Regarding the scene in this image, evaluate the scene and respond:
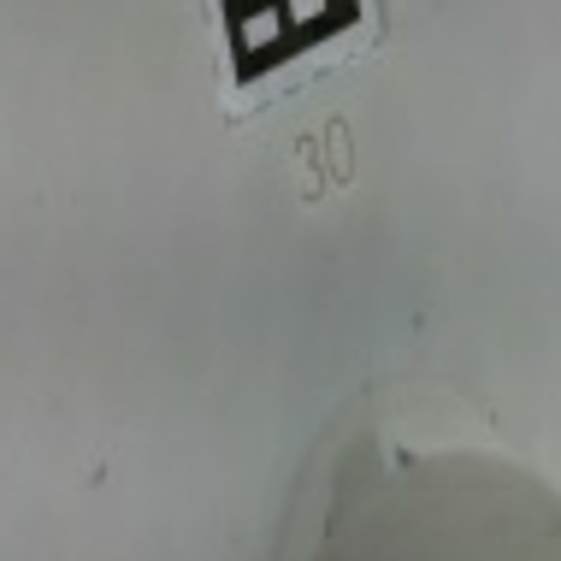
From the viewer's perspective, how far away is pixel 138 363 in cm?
14.5

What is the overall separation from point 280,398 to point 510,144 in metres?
0.042

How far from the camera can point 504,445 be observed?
5.62 inches

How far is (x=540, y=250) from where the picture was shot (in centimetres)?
14.3

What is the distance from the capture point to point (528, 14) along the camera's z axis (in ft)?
0.466

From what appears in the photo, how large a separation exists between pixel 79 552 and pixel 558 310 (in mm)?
76

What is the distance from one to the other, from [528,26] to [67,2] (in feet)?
0.227

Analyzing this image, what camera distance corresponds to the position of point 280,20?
0.144 meters

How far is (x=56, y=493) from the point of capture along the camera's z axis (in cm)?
14.6

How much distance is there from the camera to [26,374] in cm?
14.6

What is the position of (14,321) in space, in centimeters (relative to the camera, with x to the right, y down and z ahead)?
(-3.9, 0.4, 14.6)

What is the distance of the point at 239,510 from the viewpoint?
5.72 inches

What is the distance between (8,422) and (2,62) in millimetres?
30

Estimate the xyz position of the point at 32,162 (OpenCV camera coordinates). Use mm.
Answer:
(-36, -10, 145)

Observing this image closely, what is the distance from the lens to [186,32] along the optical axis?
144mm

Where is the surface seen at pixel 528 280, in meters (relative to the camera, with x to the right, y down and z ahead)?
(0.039, 0.000, 0.143)

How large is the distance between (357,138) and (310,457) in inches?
1.13
